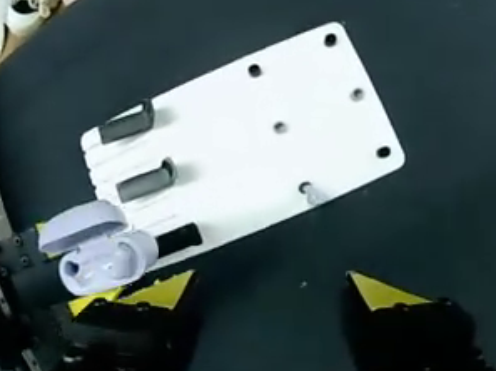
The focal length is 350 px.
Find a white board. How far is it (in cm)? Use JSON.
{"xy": [249, 134], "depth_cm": 33.1}
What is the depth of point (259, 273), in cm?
32.3
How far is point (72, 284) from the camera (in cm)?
14.4
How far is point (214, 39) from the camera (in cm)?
35.4
